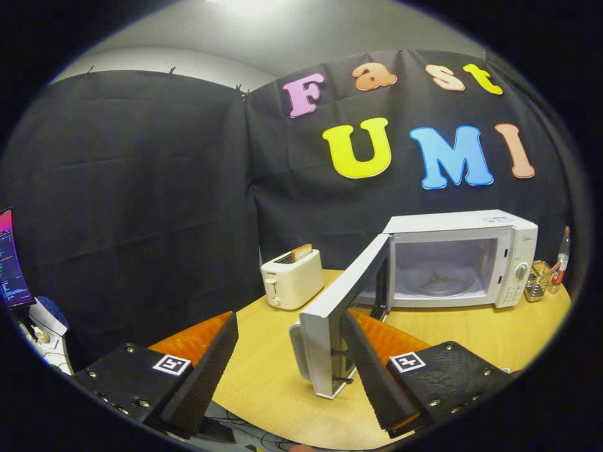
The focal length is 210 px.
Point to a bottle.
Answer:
[562, 257]

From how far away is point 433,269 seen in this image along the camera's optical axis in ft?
1.78

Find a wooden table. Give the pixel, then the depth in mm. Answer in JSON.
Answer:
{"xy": [272, 370], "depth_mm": 307}

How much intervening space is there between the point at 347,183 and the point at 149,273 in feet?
3.03

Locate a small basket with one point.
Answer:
(537, 281)

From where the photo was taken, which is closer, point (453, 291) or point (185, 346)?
point (185, 346)

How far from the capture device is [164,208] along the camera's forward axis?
0.69 m

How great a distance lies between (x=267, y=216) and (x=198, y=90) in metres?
0.91

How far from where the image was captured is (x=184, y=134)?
0.74m

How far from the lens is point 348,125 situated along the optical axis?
829 mm

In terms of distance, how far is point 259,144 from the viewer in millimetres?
1021

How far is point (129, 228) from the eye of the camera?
0.57m

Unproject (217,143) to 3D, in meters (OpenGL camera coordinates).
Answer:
(-0.407, 0.472, -0.877)

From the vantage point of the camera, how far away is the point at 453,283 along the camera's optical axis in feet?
1.41

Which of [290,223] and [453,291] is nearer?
[453,291]

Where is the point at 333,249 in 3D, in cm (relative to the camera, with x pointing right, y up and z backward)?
(14.7, -12.3, -93.5)

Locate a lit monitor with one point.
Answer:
(8, 261)

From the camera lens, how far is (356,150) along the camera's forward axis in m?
0.83

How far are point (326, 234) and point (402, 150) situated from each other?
551 millimetres

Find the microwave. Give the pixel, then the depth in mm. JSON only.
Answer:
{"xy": [457, 261], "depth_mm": 530}

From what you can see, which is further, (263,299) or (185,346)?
(263,299)

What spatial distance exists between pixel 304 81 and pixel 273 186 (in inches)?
29.23

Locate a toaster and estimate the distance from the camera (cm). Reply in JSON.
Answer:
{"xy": [292, 279], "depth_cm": 54.5}
